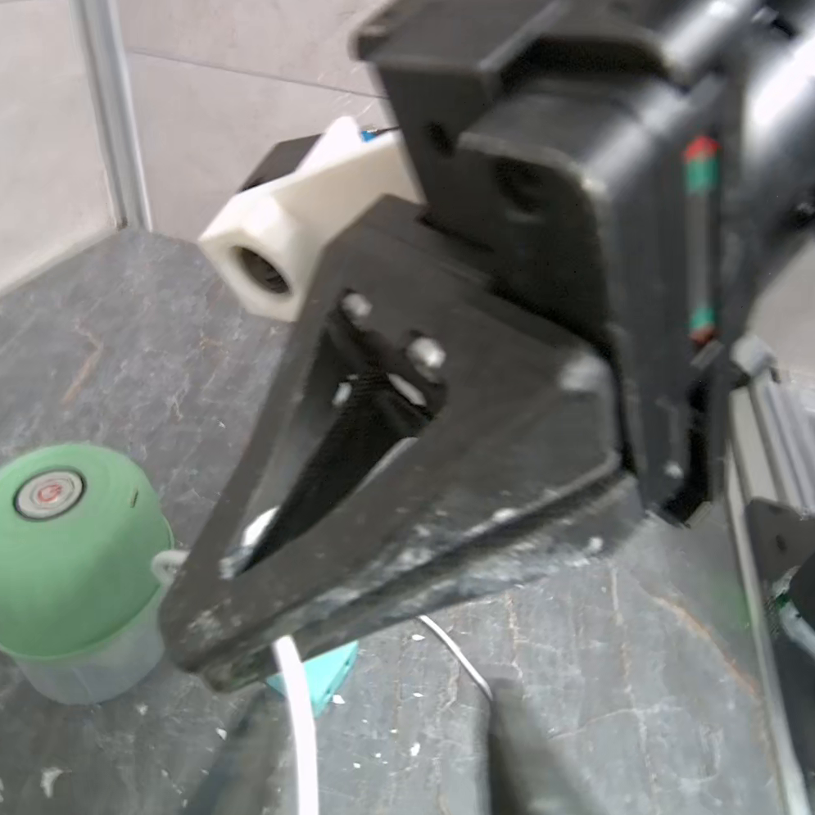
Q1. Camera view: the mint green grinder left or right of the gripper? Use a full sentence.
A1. With respect to the fingers, the mint green grinder is located on the left.

